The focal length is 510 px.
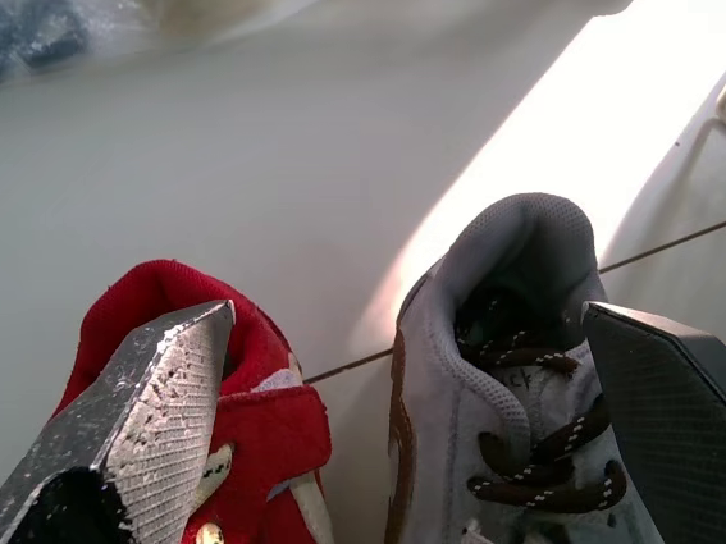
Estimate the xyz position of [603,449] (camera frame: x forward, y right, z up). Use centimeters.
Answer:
(10.0, 4.8, -3.6)

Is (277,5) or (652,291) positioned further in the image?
(277,5)

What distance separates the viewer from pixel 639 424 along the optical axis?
0.267 feet

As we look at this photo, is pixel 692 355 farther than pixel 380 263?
No

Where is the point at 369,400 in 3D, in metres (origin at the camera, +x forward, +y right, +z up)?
(0.163, 0.002, -0.041)

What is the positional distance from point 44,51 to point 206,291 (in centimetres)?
23.2

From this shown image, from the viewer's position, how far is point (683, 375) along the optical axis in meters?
0.070

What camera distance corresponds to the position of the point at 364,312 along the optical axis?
0.183 metres

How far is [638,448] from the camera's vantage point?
82 millimetres

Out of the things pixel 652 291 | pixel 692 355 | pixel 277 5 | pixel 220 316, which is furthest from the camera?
pixel 277 5

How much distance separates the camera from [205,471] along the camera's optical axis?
9.9cm

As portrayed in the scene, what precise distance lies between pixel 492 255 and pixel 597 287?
0.029 meters

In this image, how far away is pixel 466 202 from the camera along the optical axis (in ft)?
0.701

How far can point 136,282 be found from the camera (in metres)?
0.127

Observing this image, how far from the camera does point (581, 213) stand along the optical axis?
0.421 ft

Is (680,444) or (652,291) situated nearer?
(680,444)

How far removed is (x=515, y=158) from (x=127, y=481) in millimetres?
207

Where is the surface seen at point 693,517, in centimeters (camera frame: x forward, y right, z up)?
(6.8, 4.5, -3.4)

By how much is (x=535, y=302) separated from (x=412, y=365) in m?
0.040

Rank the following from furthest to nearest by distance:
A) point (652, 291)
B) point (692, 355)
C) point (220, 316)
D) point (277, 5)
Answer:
point (277, 5)
point (652, 291)
point (220, 316)
point (692, 355)

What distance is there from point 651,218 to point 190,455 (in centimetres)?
19.8

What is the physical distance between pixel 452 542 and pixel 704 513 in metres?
0.054

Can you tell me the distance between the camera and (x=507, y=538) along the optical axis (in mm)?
100
